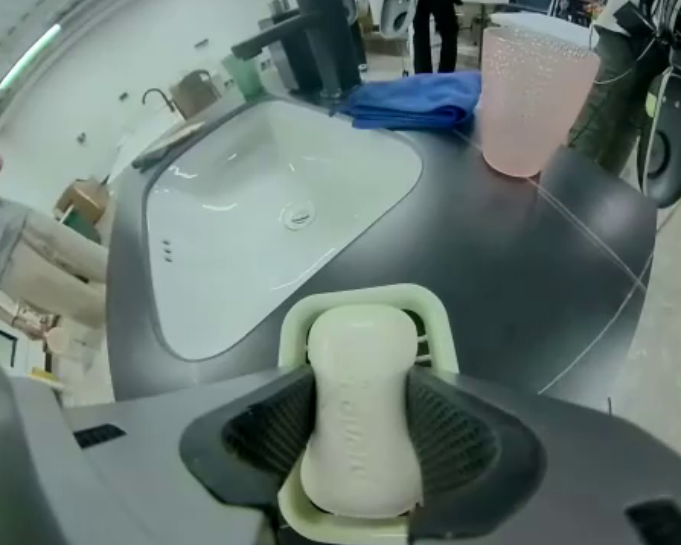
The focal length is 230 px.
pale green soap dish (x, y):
column 427, row 317
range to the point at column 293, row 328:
127 millimeters
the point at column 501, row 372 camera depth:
103 millimeters
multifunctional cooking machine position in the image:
no multifunctional cooking machine visible
